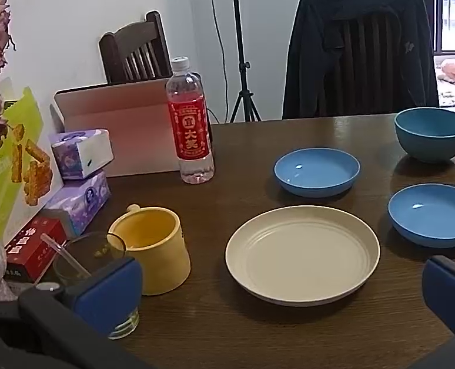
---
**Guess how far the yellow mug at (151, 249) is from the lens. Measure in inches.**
About 20.7 in.

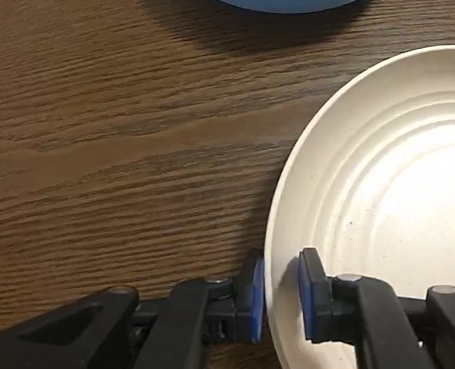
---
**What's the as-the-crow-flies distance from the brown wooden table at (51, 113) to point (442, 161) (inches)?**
About 7.5 in.

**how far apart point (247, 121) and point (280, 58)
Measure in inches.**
About 1.5 in.

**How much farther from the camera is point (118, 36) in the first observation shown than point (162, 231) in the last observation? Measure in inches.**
38.3 in.

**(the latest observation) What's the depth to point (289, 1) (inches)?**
About 7.4 in.

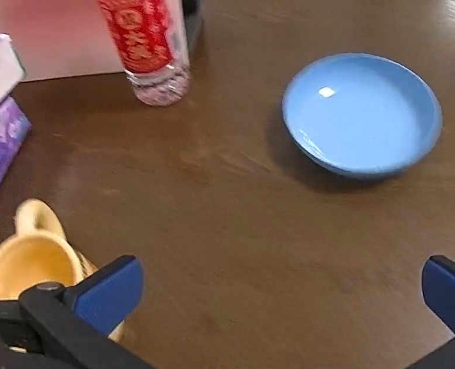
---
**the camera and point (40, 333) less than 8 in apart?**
Yep.

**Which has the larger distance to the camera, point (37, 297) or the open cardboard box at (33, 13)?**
The open cardboard box at (33, 13).

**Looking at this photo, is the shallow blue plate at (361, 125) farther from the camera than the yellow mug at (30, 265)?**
Yep.

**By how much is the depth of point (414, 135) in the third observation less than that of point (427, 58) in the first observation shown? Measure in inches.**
43.4 in.

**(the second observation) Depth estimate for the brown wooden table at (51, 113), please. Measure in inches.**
About 8.4 in.

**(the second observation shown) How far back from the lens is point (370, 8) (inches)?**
About 8.6 in.

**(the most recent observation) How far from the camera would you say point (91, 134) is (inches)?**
About 18.7 in.

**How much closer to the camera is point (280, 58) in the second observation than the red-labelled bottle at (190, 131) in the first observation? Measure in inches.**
21.4 in.

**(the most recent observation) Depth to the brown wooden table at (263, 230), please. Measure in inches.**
About 14.9 in.

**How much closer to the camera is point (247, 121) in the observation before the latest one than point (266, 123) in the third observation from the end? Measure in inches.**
31.9 in.

